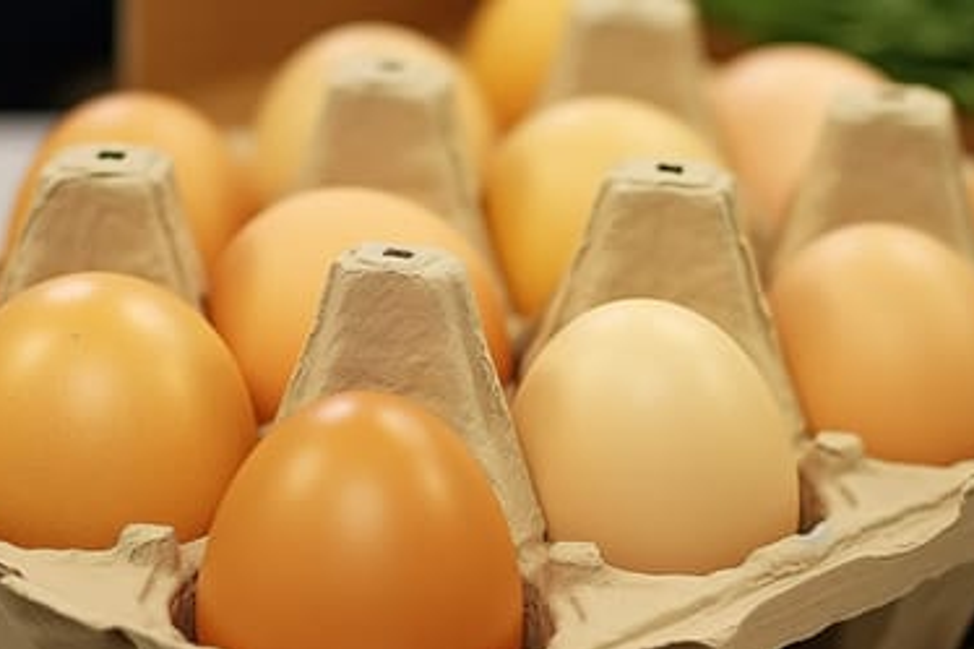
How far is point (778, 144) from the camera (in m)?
0.588
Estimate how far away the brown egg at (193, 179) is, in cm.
54.9
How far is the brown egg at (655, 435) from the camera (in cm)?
46.0
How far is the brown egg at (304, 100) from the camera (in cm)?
58.4
